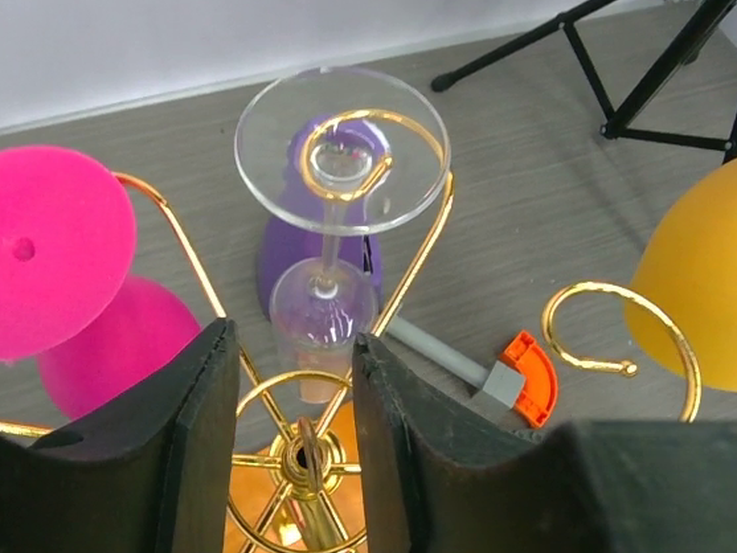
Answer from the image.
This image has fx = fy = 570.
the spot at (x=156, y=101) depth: 624mm
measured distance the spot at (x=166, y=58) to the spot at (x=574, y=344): 520mm
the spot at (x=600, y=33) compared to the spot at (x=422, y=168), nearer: The spot at (x=422, y=168)
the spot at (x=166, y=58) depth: 604mm
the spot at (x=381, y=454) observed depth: 96mm
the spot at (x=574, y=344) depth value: 573mm
